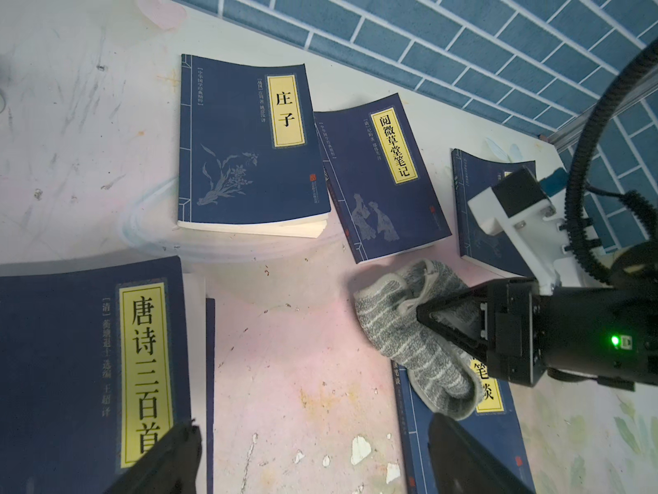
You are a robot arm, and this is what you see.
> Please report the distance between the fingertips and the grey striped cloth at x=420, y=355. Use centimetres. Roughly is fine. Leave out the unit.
18
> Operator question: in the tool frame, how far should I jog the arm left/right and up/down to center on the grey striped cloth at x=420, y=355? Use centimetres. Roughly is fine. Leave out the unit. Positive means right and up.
(9, -9)
